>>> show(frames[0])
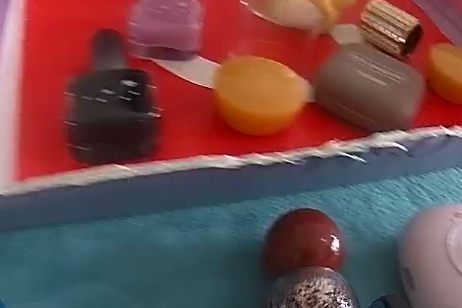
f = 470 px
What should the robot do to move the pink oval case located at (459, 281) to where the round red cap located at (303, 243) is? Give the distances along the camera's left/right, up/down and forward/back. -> Left: 4.9 cm, up: 1.2 cm and forward: 1.4 cm
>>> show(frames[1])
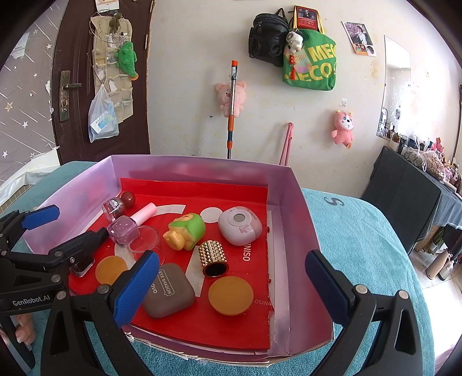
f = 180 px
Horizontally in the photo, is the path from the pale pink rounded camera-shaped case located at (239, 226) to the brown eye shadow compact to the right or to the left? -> Left
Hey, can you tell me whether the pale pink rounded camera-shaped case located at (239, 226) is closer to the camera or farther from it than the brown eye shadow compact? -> Farther
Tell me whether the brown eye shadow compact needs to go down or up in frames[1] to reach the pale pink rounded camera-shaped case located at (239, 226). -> Up
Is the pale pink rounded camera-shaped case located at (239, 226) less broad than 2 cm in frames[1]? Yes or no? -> No
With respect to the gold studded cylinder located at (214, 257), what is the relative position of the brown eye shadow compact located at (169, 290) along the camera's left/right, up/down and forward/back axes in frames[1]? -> Left: 3.6 cm, down: 2.4 cm and back: 2.6 cm
